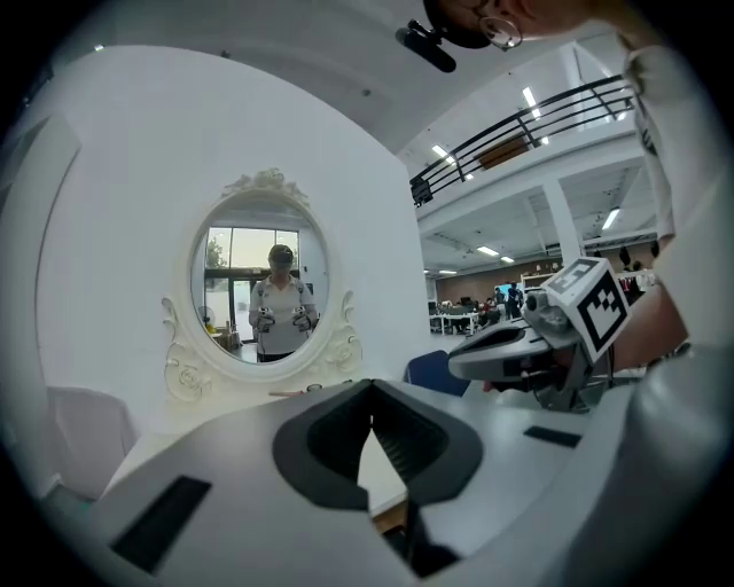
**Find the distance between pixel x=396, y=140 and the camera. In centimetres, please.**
351.2 centimetres or so.

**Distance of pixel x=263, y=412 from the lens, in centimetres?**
That's 6.4 centimetres.

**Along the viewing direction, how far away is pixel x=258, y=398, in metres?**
Depth: 0.430 metres.

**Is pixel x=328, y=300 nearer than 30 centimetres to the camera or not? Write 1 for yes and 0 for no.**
0

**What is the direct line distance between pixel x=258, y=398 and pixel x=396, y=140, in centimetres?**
Close to 527.9 centimetres.

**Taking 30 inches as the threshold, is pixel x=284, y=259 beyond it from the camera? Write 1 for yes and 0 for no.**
0

